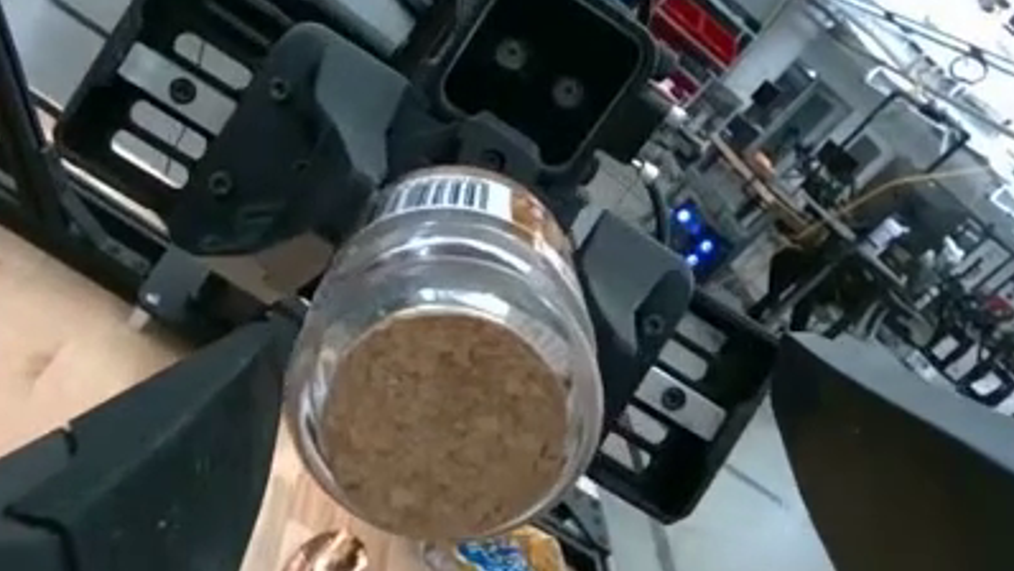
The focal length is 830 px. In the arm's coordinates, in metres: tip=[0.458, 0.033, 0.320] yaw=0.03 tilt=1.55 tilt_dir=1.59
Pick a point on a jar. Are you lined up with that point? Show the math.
Jar: at (442, 373)
Going straight down, the gripper lands at: (536, 365)
Offset right in the image ≈ -0.012 m
Offset up in the image ≈ -0.009 m
Image right, in the arm's axes = (cos(yaw), sin(yaw)) = (cos(0.03), sin(0.03)) = (1.000, 0.030)
Image up, in the arm's axes = (-sin(yaw), cos(yaw)) = (-0.030, 1.000)
Move = offset right · image right + offset up · image up = -0.012 · (1.000, 0.030) + (-0.009) · (-0.030, 1.000) = (-0.012, -0.009) m
Target = tip + move = (0.458, 0.033) + (-0.012, -0.009) = (0.446, 0.024) m
Distance to move = √((-0.012)² + (-0.009)²) = 0.015 m
Lined up (within 0.02 m)? 0.015 < 0.02, so yes
